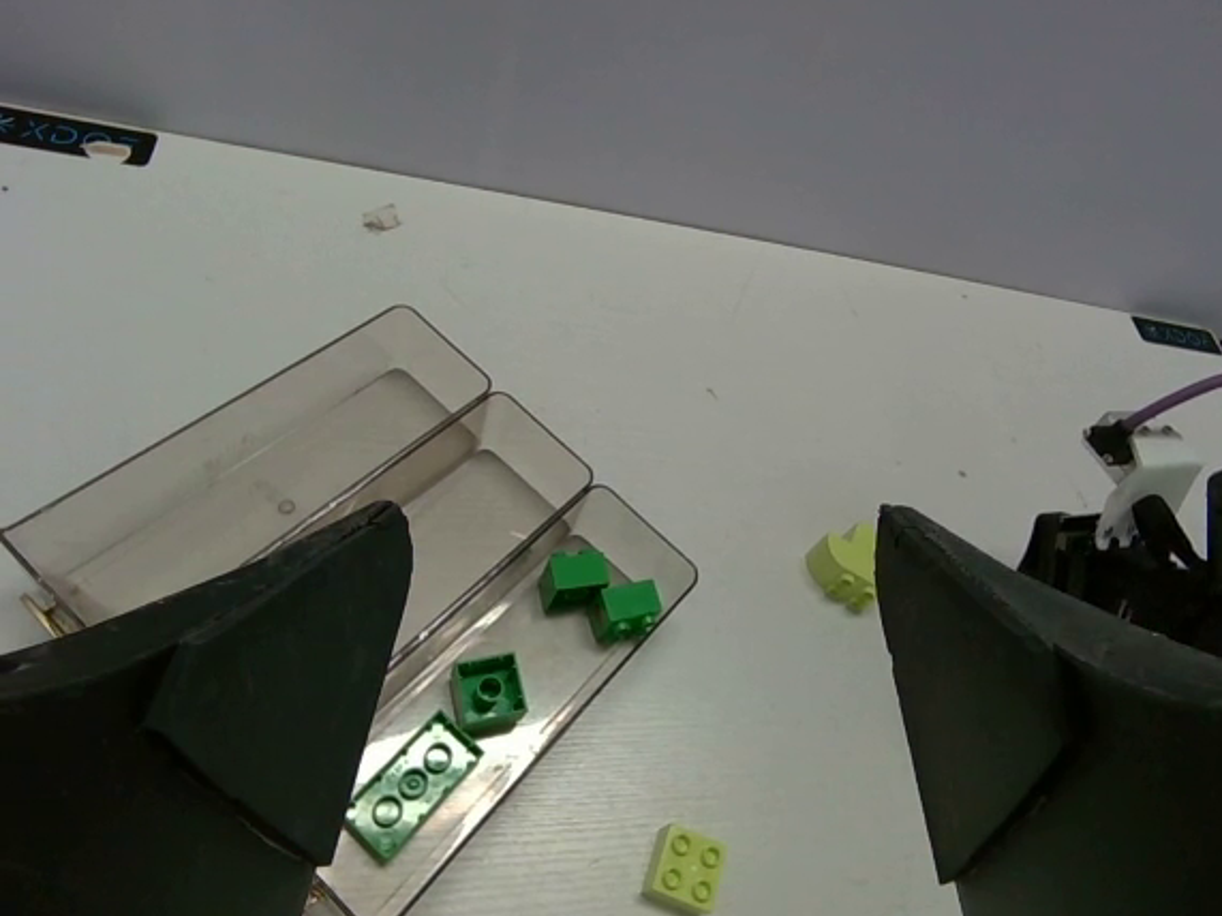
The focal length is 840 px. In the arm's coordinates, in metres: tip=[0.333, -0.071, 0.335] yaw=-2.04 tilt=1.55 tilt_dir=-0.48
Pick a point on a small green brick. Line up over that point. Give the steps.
Small green brick: at (688, 859)
Where the gripper would land: (430, 864)
Error right in the image ≈ 0.122 m
Error up in the image ≈ 0.008 m
Image right, in the arm's axes = (cos(yaw), sin(yaw)) = (cos(-2.04), sin(-2.04)) = (-0.452, -0.892)
Image up, in the arm's axes = (-sin(yaw), cos(yaw)) = (0.892, -0.452)
Move = error right * image right + error up * image up = 0.122 * (-0.452, -0.892) + 0.008 * (0.892, -0.452) = (-0.048, -0.112) m
Goal = tip + move = (0.333, -0.071) + (-0.048, -0.112) = (0.285, -0.183) m
Length of the move = sqrt((-0.048)^2 + (-0.112)^2) = 0.122 m
Lined up to begin with (within 0.02 m)? 0.122 >= 0.02, so no
